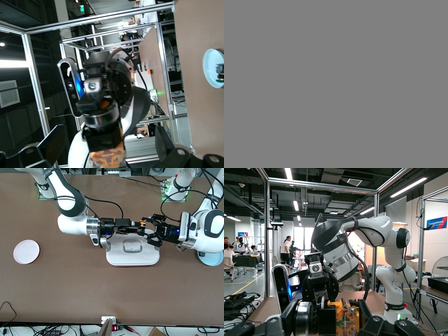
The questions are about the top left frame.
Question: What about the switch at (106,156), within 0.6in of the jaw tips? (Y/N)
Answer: N

